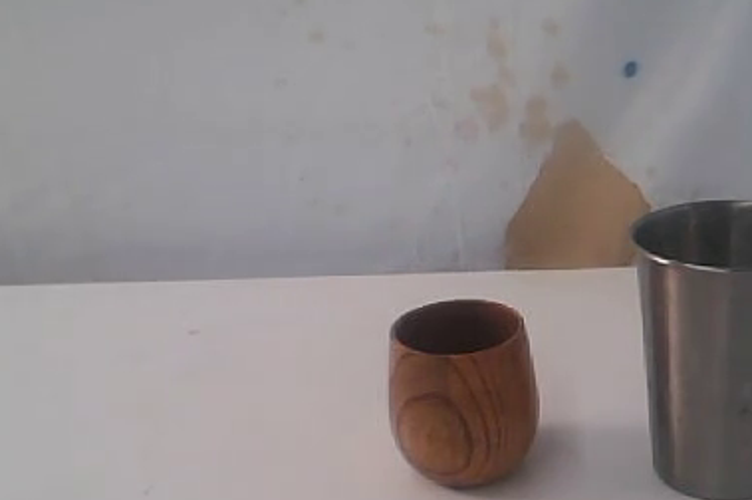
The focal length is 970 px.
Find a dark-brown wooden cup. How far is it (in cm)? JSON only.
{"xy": [463, 391], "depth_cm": 44.3}
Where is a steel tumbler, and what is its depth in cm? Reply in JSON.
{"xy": [733, 348], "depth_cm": 40.8}
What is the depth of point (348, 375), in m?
0.607
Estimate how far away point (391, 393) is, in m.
0.472
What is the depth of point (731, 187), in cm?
75.0
